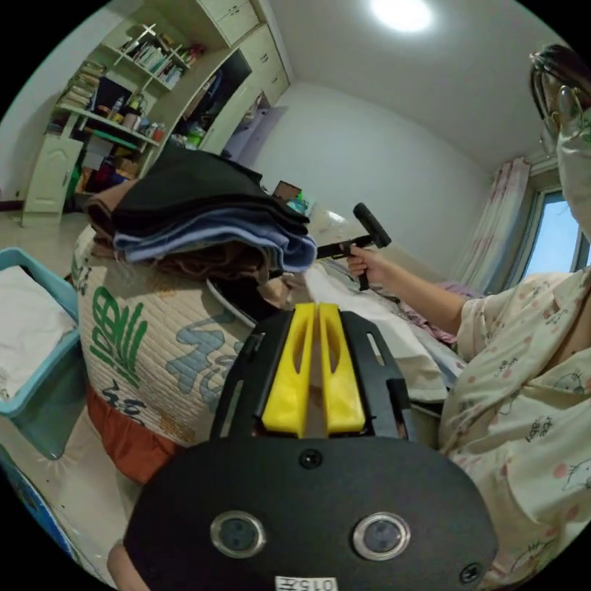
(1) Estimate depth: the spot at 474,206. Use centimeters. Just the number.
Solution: 317.2
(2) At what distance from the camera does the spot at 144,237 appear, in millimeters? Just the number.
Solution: 282
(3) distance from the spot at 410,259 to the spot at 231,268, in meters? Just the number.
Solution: 4.273
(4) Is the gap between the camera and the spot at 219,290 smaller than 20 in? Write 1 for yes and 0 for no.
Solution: 1
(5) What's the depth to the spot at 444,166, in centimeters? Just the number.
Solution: 316.7
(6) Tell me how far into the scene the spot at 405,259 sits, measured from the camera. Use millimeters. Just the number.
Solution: 3781
